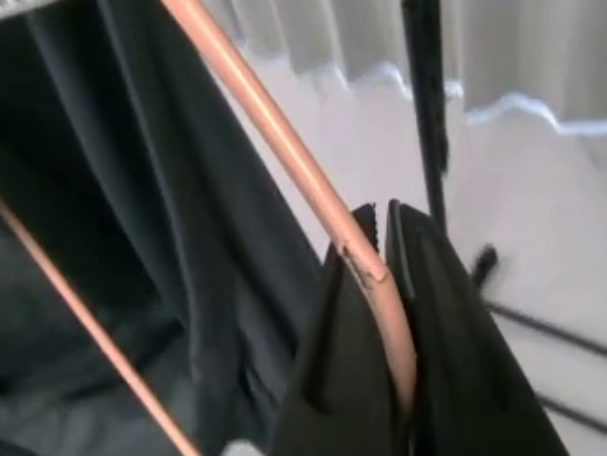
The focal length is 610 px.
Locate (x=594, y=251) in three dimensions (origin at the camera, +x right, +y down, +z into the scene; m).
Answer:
(0.616, 0.049, 1.243)

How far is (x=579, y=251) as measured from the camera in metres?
1.253

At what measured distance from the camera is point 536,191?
1.369 metres

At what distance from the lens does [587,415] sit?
105.2 cm

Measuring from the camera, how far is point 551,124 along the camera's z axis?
1463 mm

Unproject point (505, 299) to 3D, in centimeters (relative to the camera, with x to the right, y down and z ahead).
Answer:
(41.8, 14.9, 123.1)

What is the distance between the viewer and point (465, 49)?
1.449 meters

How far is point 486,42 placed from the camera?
142.6 centimetres

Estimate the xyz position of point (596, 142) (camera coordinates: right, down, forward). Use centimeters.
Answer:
(69.5, -20.2, 139.8)

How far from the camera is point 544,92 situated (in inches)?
57.68

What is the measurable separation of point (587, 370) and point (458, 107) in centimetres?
76.1

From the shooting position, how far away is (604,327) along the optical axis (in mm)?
1141

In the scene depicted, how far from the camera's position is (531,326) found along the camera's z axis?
1177 mm
